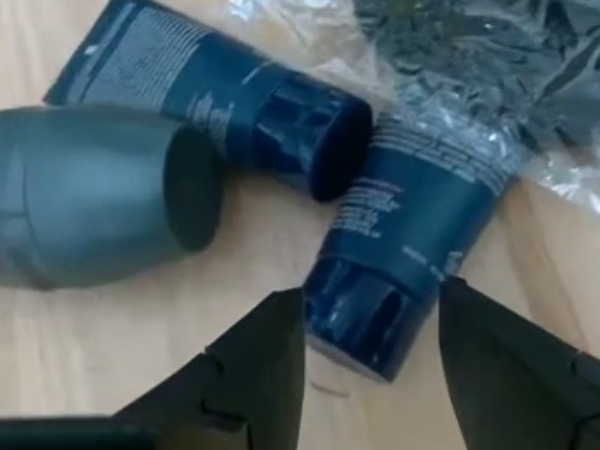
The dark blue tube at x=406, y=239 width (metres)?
Just about 0.030 m.
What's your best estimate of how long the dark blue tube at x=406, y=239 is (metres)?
close to 0.057 m
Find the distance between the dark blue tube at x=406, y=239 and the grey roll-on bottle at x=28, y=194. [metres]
Approximately 0.084 m.
